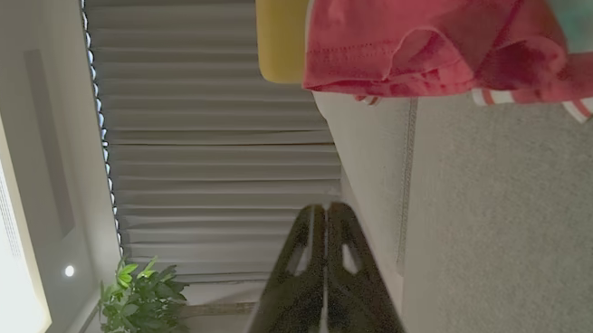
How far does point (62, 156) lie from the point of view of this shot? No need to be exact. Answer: roughly 375 cm
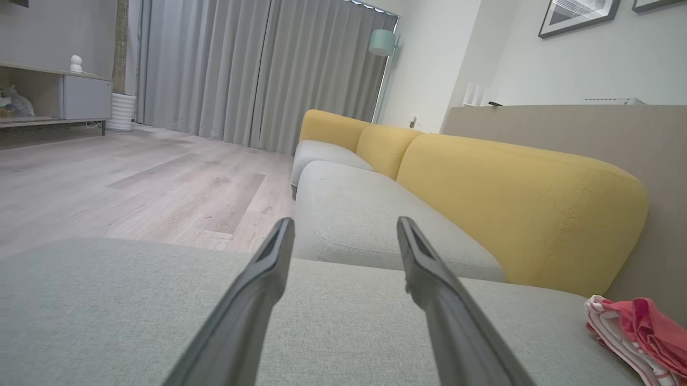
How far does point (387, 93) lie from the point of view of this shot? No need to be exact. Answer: roughly 318 cm
